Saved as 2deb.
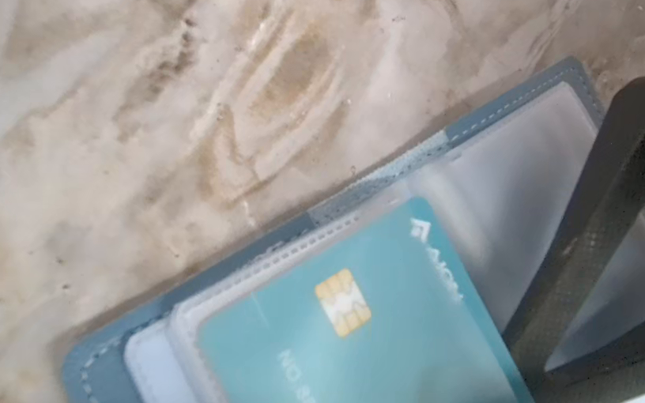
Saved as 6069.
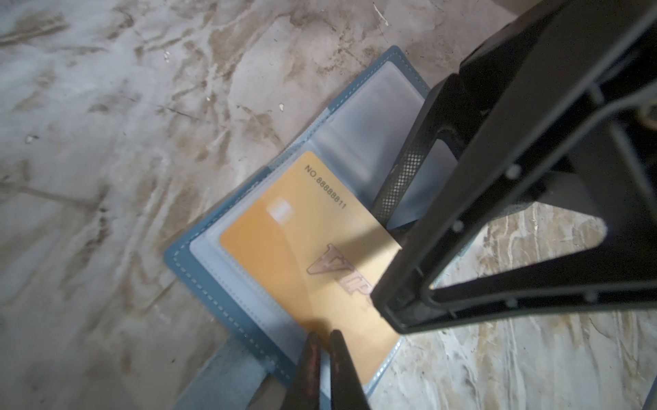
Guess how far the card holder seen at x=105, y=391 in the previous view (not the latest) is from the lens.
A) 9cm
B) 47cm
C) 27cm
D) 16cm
A

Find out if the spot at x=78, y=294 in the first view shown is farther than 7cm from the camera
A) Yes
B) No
A

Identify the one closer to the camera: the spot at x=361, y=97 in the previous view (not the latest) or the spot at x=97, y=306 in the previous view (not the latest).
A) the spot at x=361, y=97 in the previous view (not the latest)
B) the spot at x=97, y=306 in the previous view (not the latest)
B

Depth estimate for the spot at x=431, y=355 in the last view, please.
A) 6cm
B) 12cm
B

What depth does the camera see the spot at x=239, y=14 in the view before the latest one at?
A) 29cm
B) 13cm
B

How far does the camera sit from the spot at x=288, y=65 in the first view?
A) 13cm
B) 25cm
A

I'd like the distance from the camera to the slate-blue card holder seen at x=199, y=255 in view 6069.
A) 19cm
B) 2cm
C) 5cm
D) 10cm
D

